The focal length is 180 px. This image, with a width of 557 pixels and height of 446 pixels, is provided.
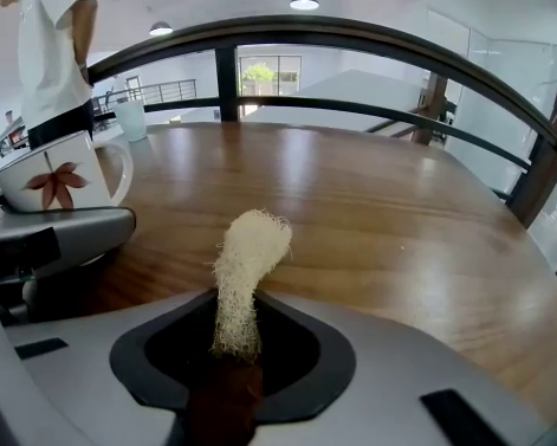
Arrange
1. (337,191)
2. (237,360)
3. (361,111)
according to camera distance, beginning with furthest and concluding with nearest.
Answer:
(361,111), (337,191), (237,360)

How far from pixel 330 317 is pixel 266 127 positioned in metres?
0.425

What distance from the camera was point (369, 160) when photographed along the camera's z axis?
29.8cm

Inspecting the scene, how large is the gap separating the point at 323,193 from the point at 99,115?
933 millimetres

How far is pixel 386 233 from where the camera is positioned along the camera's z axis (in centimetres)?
17.1

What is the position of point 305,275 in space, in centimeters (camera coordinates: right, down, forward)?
(2.0, 3.8, 13.1)

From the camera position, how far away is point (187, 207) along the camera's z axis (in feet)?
0.564

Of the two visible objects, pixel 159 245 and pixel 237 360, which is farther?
pixel 159 245

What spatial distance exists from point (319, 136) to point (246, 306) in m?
0.373

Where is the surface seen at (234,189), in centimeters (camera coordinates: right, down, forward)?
(-5.1, -3.9, 20.2)

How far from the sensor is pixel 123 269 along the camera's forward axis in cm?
10.8

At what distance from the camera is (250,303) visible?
100 millimetres

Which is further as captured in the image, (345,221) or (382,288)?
(345,221)

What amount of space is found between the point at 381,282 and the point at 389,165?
9.66 inches

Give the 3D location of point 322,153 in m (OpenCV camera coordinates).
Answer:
(0.079, -0.119, 0.300)

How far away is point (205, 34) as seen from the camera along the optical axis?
0.968 ft

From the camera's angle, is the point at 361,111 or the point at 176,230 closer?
the point at 176,230

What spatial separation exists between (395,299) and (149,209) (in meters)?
0.240

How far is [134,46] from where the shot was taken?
28.3 centimetres

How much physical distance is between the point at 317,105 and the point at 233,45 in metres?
0.287

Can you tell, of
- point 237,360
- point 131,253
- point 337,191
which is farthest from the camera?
point 337,191

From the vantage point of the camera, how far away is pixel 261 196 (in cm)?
19.6

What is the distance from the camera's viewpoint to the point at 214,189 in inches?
7.84
